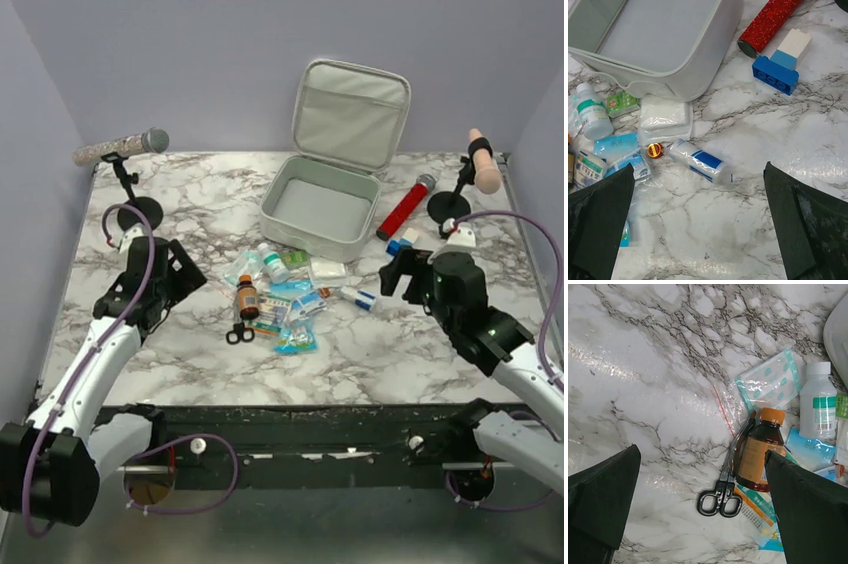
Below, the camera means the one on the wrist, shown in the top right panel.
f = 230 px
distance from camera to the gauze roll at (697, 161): 31.3 centimeters
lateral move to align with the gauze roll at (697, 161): left by 0.7 centimeters
